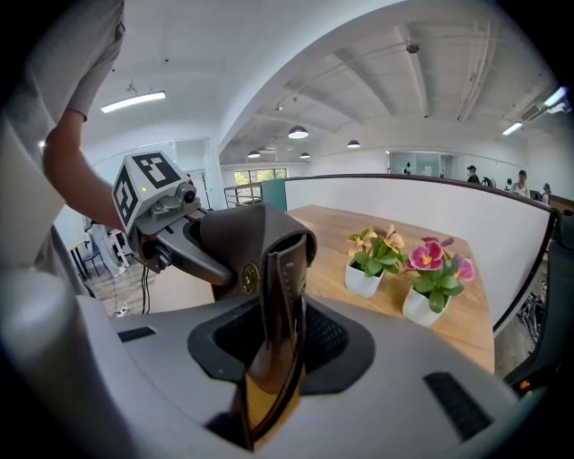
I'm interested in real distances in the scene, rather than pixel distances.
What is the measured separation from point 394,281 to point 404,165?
6.241 metres

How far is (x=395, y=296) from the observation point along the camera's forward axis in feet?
0.735

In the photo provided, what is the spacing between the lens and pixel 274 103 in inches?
113.01

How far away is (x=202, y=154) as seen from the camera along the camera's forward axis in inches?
130.51

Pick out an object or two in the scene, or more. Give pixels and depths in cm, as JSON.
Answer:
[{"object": "strap", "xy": [273, 269], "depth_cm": 7.6}]

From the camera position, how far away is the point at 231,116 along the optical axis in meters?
2.074

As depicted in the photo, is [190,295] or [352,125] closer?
[190,295]

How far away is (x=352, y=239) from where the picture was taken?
9.91 inches

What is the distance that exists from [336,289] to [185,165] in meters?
4.594

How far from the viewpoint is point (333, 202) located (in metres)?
0.947

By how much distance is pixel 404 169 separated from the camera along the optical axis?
4.114m

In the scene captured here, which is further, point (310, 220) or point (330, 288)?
point (310, 220)

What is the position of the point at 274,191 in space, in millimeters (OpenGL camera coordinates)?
(-149, 419, -1554)

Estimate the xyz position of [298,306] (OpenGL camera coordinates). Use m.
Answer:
(0.007, -0.055, -0.087)

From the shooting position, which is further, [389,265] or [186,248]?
[389,265]

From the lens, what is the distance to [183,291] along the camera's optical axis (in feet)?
0.926

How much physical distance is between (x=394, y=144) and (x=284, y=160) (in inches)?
173.70

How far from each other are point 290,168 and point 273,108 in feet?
9.317
